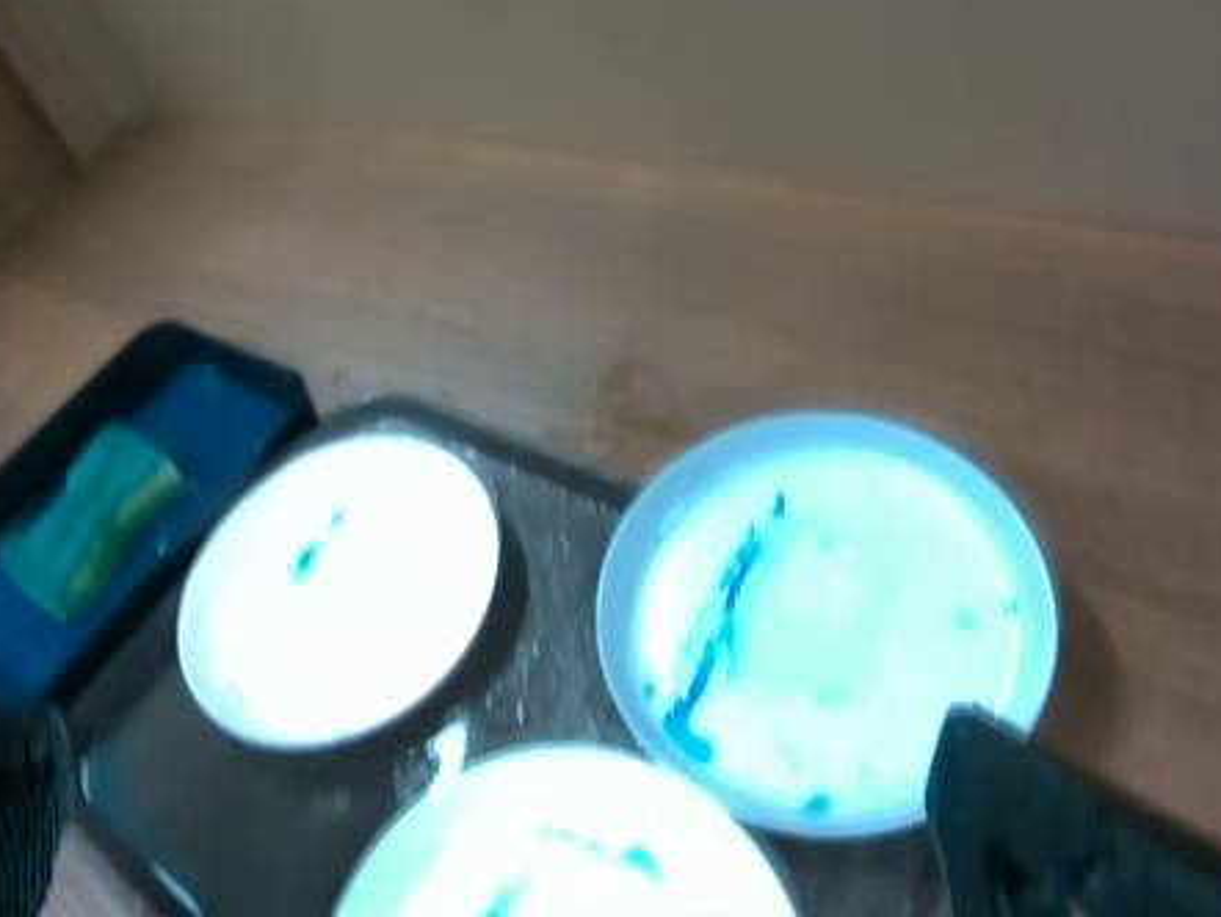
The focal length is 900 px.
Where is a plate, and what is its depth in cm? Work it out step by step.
Pixel: (830, 589)
Edge pixels: (663, 758), (987, 475)
Size in the image = sqrt((987 - 663)^2 + (758 - 475)^2) = 430 px
True size: about 18.3 cm
Distance from the camera = focal length * true size / size in the image = 900 * 18.3 / 430 = 38.3 cm
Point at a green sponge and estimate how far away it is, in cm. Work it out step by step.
Pixel: (62, 553)
Edge pixels: (26, 593), (156, 450)
Size in the image = sqrt((156 - 26)^2 + (593 - 450)^2) = 193 px
True size: about 11.3 cm
Distance from the camera = focal length * true size / size in the image = 900 * 11.3 / 193 = 52.7 cm
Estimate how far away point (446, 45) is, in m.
0.69
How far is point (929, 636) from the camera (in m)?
0.37
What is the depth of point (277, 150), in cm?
85.5
